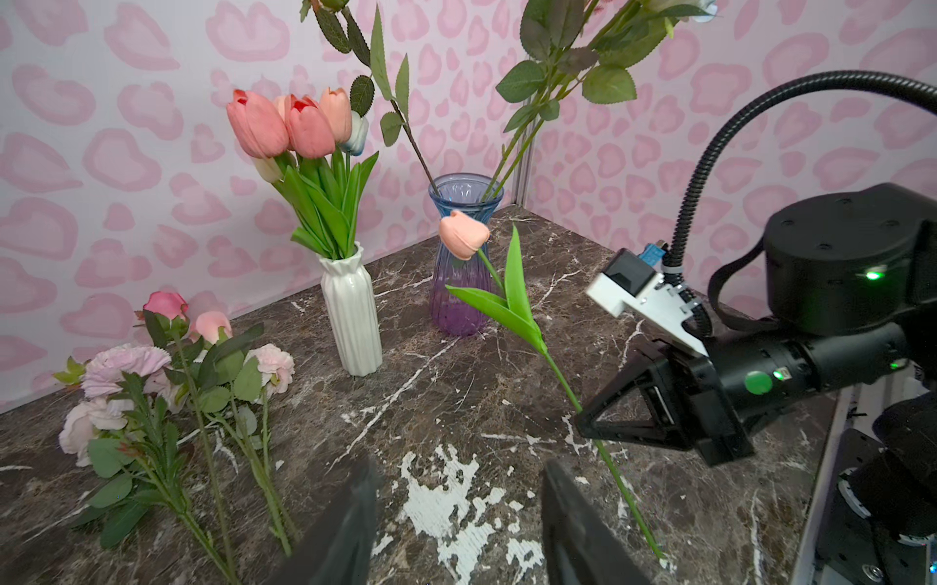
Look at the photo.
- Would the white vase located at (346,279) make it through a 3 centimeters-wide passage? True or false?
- False.
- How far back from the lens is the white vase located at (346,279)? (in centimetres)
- 38.1 centimeters.
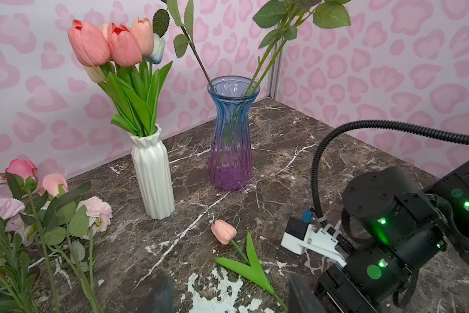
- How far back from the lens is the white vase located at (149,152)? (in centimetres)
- 39.1 centimeters.
